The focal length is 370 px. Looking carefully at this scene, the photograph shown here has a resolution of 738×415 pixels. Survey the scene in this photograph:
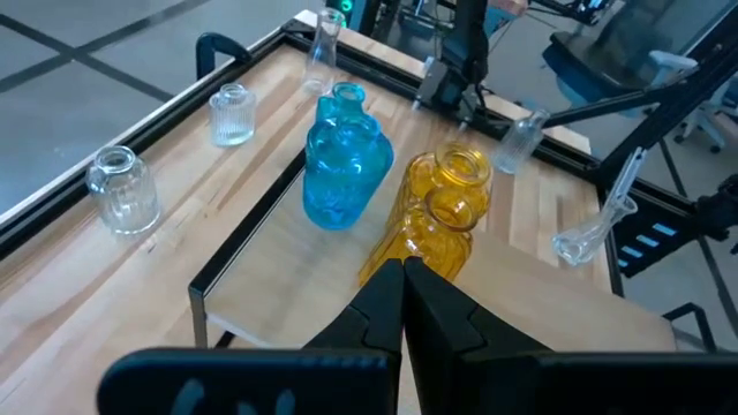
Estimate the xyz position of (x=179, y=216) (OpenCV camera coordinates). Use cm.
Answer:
(-24.0, 0.7, 46.4)

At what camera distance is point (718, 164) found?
310.8cm

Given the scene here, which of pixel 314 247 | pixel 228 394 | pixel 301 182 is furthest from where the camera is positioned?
pixel 301 182

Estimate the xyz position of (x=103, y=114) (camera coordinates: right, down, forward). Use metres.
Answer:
(-1.184, -0.424, 1.632)

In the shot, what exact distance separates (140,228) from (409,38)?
2738 mm

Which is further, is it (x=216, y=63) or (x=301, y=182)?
(x=216, y=63)

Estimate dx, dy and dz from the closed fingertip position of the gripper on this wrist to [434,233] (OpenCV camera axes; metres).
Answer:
(0.029, -0.005, 0.122)

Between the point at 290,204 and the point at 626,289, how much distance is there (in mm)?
2078

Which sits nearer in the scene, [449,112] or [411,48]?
[449,112]

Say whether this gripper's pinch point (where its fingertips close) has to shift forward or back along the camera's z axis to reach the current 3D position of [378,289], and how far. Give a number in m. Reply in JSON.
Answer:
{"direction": "back", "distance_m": 0.029}

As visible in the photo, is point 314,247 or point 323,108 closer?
point 314,247

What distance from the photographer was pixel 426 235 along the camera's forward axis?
0.767 feet

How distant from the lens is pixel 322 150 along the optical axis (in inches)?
11.03

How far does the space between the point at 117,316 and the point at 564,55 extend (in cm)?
245.6

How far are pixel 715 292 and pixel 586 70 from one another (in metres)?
1.419

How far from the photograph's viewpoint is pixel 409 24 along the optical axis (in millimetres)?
2749

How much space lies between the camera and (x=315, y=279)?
0.299m

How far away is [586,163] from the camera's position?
78.9 cm

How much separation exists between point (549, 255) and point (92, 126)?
5.962 ft

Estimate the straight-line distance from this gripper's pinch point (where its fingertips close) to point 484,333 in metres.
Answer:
0.048

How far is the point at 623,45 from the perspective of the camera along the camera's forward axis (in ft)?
7.316

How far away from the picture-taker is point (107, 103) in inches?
66.38

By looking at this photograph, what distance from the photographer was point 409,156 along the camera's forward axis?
2.199ft

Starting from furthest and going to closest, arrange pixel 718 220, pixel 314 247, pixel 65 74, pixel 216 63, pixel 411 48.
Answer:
1. pixel 411 48
2. pixel 65 74
3. pixel 718 220
4. pixel 216 63
5. pixel 314 247

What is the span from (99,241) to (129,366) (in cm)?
47.4

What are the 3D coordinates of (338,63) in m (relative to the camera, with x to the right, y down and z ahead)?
(-0.070, -0.310, 0.788)

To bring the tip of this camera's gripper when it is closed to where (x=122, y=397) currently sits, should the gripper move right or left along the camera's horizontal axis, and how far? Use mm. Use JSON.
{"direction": "left", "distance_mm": 34}
